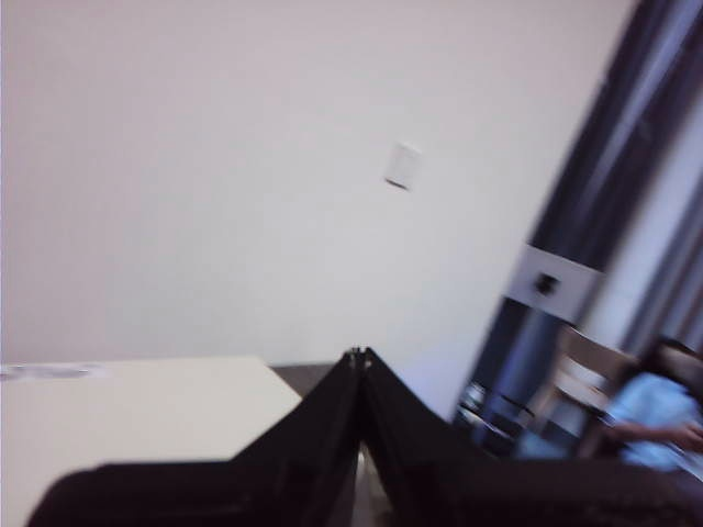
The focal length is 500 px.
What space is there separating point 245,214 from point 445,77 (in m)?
0.507

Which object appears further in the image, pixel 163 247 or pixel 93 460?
pixel 163 247

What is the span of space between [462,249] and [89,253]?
2.965 feet

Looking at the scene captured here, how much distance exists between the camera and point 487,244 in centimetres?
139.7

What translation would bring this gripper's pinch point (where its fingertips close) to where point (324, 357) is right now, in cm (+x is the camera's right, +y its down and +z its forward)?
(-8.2, 18.4, 102.0)

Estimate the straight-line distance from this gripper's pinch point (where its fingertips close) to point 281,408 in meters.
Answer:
0.403

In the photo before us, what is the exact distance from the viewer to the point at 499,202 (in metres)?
1.346

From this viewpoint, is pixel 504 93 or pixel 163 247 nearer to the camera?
pixel 163 247

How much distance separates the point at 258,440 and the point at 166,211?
28.97 inches

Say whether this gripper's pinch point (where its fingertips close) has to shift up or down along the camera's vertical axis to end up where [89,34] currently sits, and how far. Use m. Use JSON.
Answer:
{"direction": "up", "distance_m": 0.309}

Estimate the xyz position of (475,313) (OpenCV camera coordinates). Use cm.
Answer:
(35.2, 15.0, 152.1)

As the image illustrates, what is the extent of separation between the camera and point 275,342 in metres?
1.017

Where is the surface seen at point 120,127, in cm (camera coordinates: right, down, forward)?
(-32.1, -18.3, 67.1)

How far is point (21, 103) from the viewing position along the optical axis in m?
0.591

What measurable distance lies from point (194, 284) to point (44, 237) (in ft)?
0.776

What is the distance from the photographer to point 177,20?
66.4cm

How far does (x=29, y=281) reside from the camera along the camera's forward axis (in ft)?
2.211

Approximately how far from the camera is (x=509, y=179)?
1.333 m

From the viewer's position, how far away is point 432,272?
4.207ft

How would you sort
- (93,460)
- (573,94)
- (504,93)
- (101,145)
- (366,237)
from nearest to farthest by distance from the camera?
(93,460) < (101,145) < (366,237) < (504,93) < (573,94)

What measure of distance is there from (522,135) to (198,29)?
879mm

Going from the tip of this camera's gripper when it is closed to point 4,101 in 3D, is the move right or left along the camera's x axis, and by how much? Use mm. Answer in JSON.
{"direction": "left", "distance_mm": 414}

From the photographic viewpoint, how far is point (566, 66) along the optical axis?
1.287 meters

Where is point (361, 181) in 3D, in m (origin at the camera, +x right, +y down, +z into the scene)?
(0.004, -0.166, 0.995)

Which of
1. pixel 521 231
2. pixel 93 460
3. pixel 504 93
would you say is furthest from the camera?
pixel 521 231

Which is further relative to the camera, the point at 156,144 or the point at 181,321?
the point at 181,321

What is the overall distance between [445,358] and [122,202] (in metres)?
1.067
